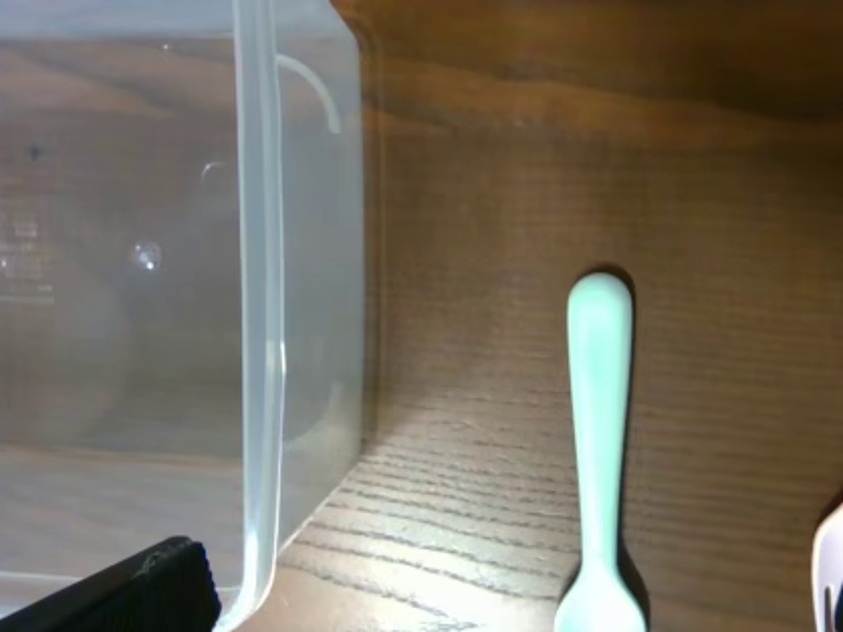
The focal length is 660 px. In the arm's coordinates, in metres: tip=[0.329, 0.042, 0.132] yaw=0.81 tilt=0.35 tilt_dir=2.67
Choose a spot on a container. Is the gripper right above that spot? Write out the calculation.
Container: pixel (122, 255)
Going straight down, the gripper lands at: (559, 421)
Error right in the image ≈ -0.169 m
Error up in the image ≈ 0.060 m
Image right, in the arm's axes = (cos(yaw), sin(yaw)) = (cos(0.81), sin(0.81)) = (0.689, 0.724)
Image up, in the arm's axes = (-sin(yaw), cos(yaw)) = (-0.724, 0.689)
Move = error right × image right + error up × image up = -0.169 × (0.689, 0.724) + 0.060 × (-0.724, 0.689) = (-0.160, -0.081) m
Target = tip + move = (0.329, 0.042) + (-0.160, -0.081) = (0.169, -0.039) m
Distance to move = √((-0.160)² + (-0.081)²) = 0.179 m
Lined up (within 0.02 m)? 0.179 ≥ 0.02, so no
